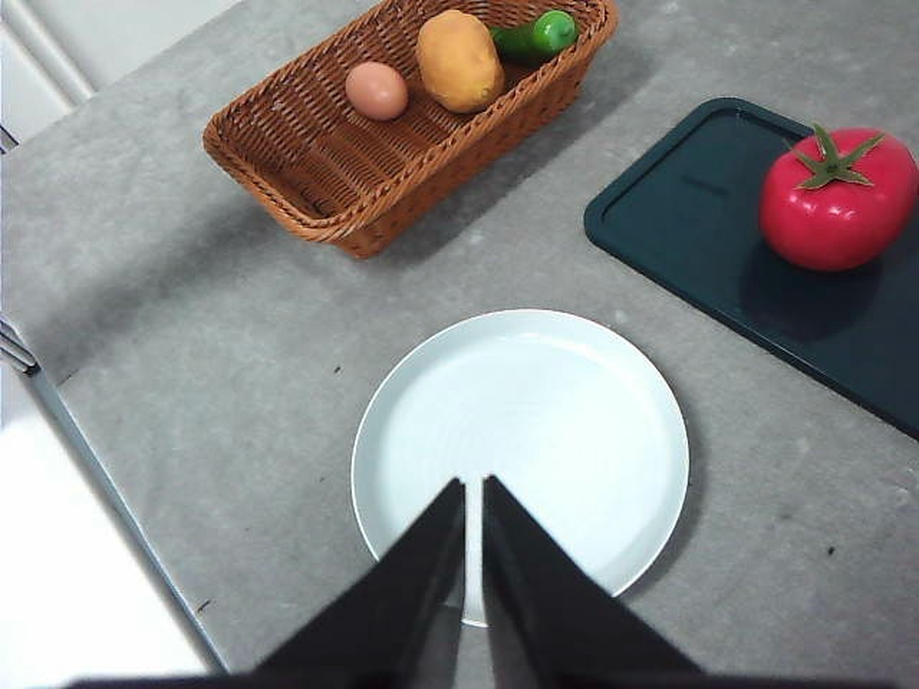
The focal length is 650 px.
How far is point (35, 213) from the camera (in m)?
0.61
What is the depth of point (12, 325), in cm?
52.9
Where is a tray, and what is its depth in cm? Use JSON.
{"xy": [747, 259], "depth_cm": 40.9}
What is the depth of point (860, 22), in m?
0.51
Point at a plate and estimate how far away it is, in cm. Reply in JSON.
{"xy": [520, 457], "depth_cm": 37.1}
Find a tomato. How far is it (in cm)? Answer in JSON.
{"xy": [836, 200], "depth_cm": 34.5}
